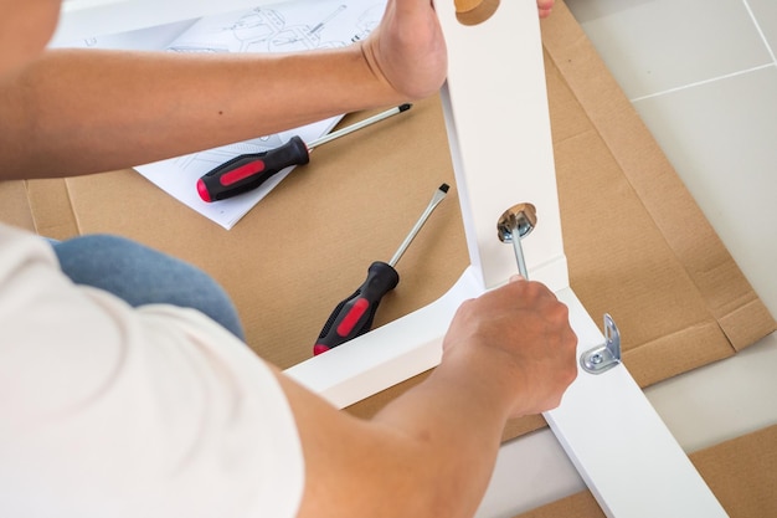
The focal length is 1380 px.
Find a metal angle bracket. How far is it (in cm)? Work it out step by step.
Location: (605, 350)
Endpoints: (591, 373), (615, 321)
Apparent span = sqrt((615 - 591)^2 + (373 - 321)^2) = 57 px
Actual span: about 4.5 cm
Depth = focal length * actual span / apparent span = 1380 * 4.5 / 57 = 108.9 cm
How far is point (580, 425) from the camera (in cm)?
107.5
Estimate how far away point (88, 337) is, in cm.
67.7
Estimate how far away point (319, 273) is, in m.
1.183
